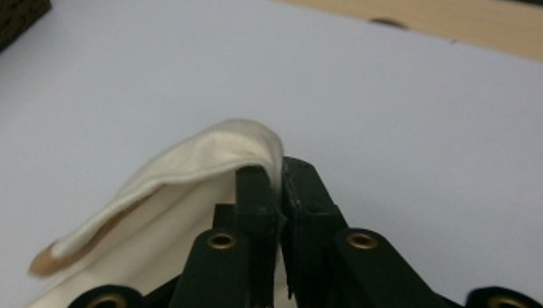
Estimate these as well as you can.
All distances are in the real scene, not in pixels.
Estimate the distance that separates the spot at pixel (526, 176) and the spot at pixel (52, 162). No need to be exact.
32cm
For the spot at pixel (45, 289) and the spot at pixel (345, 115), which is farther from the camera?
the spot at pixel (345, 115)
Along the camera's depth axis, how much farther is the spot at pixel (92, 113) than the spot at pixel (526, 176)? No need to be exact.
4cm
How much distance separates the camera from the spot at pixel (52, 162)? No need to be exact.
25cm
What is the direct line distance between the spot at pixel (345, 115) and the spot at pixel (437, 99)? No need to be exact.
7cm
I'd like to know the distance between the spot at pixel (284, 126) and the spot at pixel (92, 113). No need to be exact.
15cm
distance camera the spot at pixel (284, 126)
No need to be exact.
26cm
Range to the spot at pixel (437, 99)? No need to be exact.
26cm
